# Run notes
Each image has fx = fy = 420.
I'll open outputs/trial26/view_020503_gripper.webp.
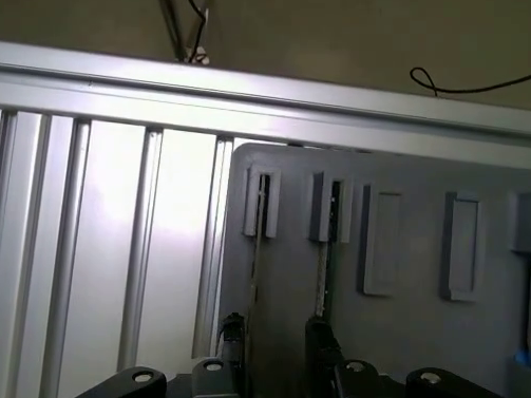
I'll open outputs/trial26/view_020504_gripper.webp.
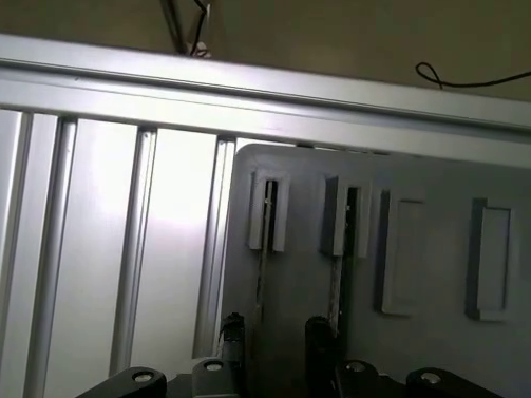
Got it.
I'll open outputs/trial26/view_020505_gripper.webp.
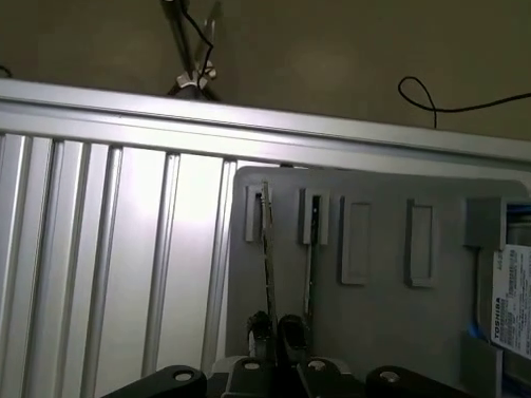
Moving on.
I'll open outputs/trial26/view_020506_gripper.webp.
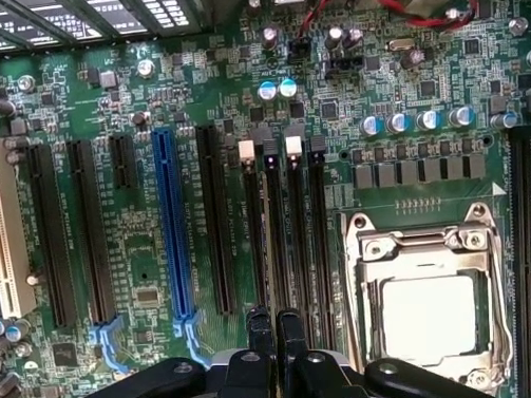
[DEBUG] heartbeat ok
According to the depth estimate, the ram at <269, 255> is 0.198 m from the camera.
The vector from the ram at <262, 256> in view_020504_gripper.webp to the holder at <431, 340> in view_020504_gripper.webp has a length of 0.095 m.
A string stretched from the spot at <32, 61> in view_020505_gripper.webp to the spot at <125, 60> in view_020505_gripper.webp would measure 0.260 m.
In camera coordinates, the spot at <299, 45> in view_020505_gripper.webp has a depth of 1.195 m.
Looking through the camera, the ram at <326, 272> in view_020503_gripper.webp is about 0.217 m away.
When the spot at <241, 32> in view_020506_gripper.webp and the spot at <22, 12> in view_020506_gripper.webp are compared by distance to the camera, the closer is the spot at <22, 12> in view_020506_gripper.webp.
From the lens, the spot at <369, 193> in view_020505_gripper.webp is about 0.286 m away.
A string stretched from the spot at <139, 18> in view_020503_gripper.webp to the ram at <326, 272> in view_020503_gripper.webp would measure 1.111 m.
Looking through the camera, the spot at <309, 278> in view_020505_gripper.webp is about 0.271 m away.
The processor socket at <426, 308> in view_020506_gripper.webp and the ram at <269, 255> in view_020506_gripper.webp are 0.078 m apart.
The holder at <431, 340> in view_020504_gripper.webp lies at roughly 0.203 m from the camera.
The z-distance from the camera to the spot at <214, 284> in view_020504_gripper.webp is 0.204 m.
